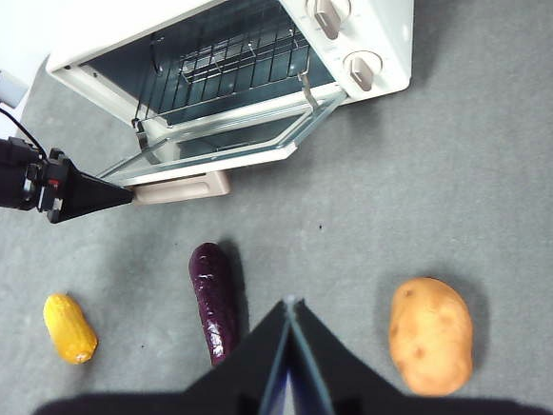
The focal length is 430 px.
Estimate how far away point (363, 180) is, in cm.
46.6
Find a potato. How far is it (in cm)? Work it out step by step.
Position in the image: (431, 324)
Edges: (388, 335), (472, 337)
Span in the image = √((472 - 388)² + (337 - 335)²) = 84 px
Real span ≈ 6.3 cm
Depth = focal length × real span / span in the image = 430 × 6.3 / 84 = 32.2 cm
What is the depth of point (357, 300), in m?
0.425
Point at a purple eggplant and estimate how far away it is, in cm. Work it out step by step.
Position in the image: (208, 264)
Edges: (199, 306), (235, 297)
Span in the image = √((235 - 199)² + (306 - 297)²) = 37 px
Real span ≈ 4.2 cm
Depth = focal length × real span / span in the image = 430 × 4.2 / 37 = 48.8 cm
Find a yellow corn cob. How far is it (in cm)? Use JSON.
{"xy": [73, 337], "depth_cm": 56.7}
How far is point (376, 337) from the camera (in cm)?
40.4
